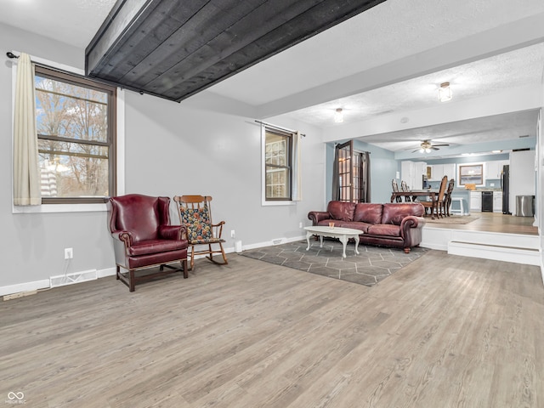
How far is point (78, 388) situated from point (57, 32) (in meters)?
3.38

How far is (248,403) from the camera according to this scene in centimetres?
126

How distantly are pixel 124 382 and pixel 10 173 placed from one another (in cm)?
259

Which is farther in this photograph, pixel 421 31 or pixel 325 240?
pixel 325 240

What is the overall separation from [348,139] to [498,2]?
13.6ft

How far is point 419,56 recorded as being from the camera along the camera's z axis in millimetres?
3131

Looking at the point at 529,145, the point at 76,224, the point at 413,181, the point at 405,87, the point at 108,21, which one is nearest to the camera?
the point at 108,21

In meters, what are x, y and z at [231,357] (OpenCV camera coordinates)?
(-0.25, 0.94, 1.64)

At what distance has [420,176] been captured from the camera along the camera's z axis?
34.4 ft

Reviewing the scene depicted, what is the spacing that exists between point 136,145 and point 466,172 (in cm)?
1238

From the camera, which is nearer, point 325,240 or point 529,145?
point 325,240

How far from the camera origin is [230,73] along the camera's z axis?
302cm

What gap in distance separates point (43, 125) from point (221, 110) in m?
2.42

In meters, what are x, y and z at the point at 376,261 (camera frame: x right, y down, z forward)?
(1.56, 0.85, 3.97)

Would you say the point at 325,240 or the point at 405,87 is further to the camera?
the point at 325,240

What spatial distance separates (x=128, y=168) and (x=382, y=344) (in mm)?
3402

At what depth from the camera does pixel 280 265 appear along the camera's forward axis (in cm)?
380

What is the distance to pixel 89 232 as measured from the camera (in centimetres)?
317

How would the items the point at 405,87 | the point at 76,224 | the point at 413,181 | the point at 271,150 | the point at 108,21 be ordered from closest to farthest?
the point at 108,21
the point at 76,224
the point at 405,87
the point at 271,150
the point at 413,181

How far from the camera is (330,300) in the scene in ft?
8.30

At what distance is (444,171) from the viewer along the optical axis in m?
11.2

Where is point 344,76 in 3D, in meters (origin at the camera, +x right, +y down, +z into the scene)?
(1.03, -1.82, 3.79)

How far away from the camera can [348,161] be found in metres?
6.60
